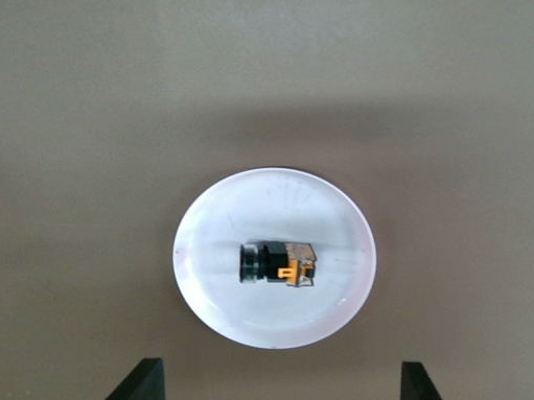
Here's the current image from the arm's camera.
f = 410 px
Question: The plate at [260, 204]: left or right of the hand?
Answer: left

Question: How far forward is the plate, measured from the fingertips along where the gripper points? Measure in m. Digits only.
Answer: 0.212

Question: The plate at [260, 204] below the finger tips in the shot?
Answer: no

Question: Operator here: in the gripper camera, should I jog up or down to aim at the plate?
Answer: up

